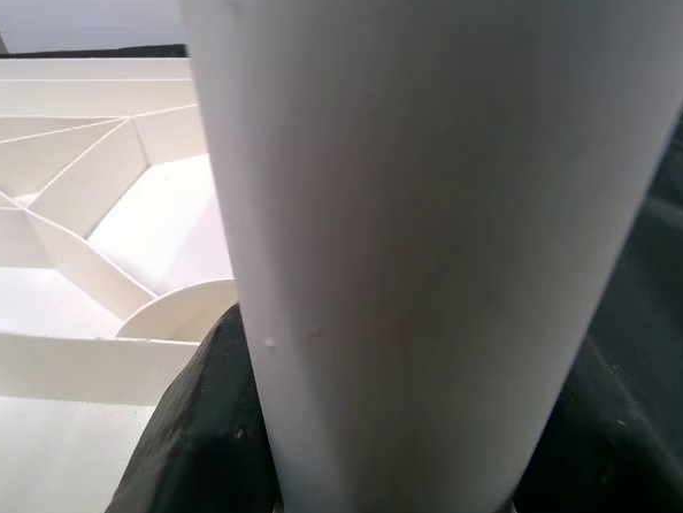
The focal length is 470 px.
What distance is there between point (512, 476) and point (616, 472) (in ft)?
0.039

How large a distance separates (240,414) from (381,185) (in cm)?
3.3

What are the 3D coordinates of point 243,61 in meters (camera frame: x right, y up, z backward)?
(-0.010, 0.019, -0.046)

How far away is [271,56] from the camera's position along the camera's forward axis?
44 millimetres

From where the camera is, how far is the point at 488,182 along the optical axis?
0.152ft

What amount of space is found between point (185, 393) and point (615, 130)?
0.058 meters

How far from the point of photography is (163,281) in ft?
0.696

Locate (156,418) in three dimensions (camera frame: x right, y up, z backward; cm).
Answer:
(-2.4, -2.1, -6.2)

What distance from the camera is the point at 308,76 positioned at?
44 millimetres

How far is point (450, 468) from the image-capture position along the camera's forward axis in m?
0.056

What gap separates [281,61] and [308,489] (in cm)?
5.2

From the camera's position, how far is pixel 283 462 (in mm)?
62

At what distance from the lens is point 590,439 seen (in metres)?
0.056

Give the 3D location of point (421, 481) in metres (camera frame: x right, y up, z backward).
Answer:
(0.010, -0.027, -0.057)

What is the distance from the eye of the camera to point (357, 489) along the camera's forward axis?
5.9 cm

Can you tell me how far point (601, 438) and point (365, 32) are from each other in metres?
0.052

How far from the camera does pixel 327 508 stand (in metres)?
0.062
